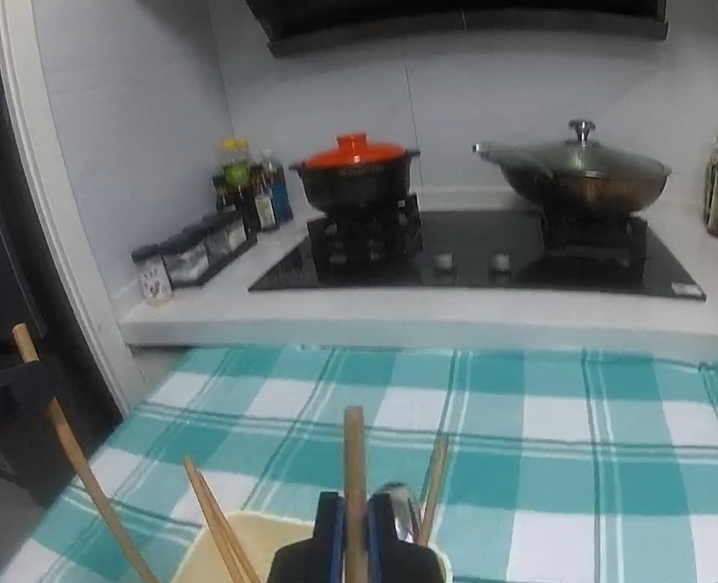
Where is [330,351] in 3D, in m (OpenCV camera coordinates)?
(-0.041, 0.085, 0.655)

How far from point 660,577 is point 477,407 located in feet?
0.922

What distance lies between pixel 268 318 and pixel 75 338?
39.4 centimetres

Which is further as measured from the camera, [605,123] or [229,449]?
[605,123]

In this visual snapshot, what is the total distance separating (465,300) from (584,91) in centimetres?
65.1

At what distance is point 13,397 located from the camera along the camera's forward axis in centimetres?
13.0

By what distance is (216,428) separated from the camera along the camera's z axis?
539 millimetres

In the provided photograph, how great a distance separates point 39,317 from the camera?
76.7 cm

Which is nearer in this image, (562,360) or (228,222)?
(562,360)

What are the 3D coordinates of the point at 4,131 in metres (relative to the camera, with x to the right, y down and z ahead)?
(-0.576, -0.304, 0.570)

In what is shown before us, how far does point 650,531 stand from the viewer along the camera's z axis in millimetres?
305

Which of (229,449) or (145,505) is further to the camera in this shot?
(229,449)

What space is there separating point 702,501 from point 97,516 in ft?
2.121

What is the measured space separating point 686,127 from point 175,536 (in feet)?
4.012

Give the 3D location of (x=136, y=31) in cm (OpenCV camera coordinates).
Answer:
(-45.7, -58.1, 79.0)

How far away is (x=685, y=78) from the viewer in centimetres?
77.8

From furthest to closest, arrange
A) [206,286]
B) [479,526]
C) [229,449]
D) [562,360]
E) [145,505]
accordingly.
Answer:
[206,286], [562,360], [229,449], [145,505], [479,526]

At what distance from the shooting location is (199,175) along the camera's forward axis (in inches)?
40.22

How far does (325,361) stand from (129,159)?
0.573 m

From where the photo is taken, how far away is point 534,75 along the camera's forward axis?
90.9cm

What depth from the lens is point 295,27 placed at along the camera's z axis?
35.62 inches

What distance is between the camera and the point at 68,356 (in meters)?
0.769

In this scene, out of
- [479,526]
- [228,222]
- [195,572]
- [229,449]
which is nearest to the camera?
[195,572]
